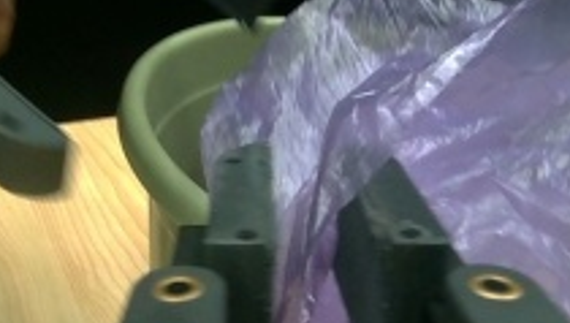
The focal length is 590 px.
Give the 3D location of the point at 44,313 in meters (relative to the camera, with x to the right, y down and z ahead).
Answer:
(-0.150, 0.095, 0.361)

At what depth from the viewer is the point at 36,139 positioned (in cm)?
10.6

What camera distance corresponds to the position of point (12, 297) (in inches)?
14.42

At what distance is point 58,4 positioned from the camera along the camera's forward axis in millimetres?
1264

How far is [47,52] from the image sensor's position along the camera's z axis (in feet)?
4.300

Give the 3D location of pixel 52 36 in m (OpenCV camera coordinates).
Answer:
(-0.525, -0.282, 1.295)

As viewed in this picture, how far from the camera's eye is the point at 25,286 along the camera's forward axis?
1.232 ft

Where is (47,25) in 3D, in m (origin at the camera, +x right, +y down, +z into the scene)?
(-0.530, -0.303, 1.276)

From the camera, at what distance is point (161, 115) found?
253 mm

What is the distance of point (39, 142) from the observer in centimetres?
10.6

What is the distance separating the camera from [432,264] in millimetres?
73

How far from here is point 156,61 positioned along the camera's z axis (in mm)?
242
